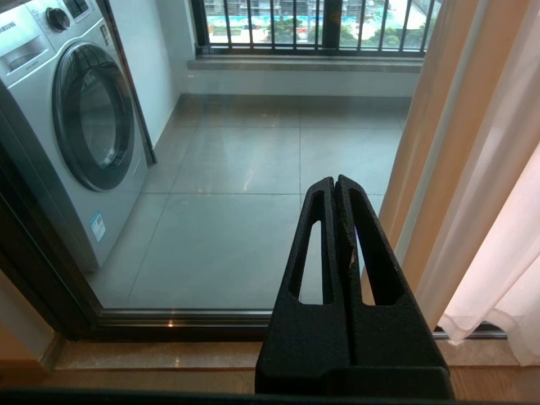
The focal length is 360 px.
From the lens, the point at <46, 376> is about 1.08 m away.
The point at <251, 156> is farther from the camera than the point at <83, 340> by 0.64 m.
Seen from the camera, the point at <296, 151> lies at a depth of 1.80 m.
